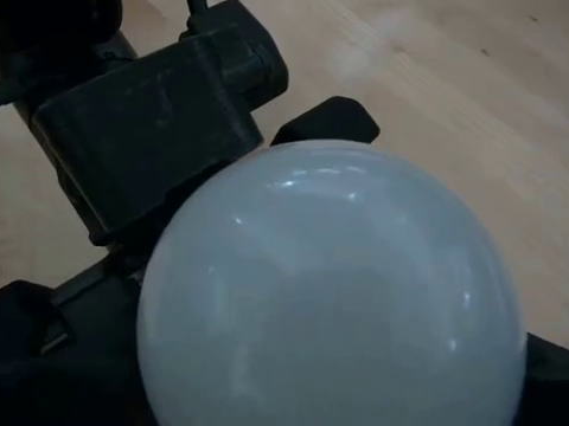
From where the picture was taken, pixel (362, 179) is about 0.06 m away.
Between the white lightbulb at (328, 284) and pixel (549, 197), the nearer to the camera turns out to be the white lightbulb at (328, 284).
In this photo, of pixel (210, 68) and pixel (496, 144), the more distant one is pixel (496, 144).
